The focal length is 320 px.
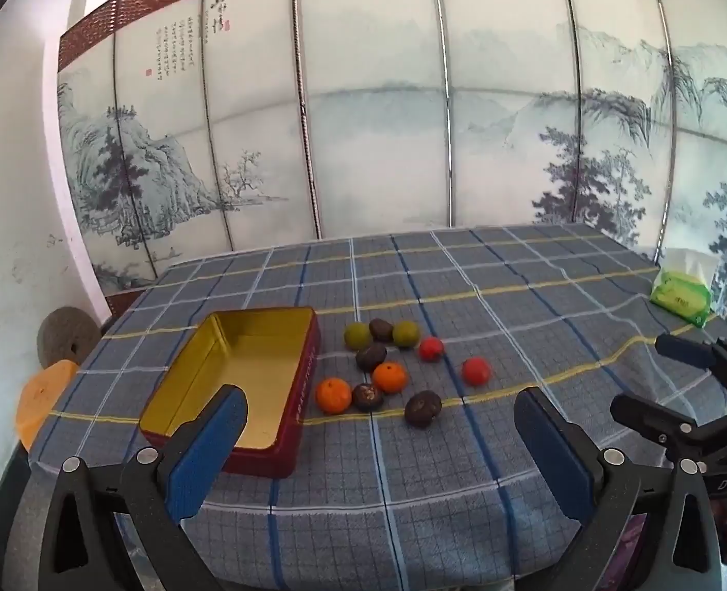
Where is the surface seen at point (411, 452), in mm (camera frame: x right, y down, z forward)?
(33, 111, 203)

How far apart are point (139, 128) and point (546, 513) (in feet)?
4.190

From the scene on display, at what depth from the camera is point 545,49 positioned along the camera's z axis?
552 millimetres

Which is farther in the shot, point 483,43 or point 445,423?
point 483,43

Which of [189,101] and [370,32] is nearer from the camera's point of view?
[370,32]

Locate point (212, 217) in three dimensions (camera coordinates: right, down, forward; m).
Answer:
(-0.417, -0.213, 0.782)

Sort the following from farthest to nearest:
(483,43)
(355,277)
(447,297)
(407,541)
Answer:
(483,43) → (355,277) → (447,297) → (407,541)

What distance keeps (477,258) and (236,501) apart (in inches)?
16.03

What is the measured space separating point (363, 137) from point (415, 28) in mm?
337

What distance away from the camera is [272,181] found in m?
0.788

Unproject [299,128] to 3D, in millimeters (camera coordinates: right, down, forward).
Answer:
(-178, -448, 755)

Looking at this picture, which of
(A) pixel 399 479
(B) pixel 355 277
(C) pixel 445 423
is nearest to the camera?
(A) pixel 399 479

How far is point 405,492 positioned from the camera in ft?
0.593

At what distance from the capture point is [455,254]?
1.444 ft

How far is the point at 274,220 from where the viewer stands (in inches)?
33.13

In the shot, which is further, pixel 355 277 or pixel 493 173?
pixel 493 173

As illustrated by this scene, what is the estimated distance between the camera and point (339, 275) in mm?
429

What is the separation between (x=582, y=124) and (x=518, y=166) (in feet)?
0.863

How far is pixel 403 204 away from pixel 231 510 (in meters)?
0.785

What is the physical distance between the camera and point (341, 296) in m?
0.389

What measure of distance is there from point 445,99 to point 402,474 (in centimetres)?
81.5

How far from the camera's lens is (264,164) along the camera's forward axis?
2.656ft

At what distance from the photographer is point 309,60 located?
63.5cm
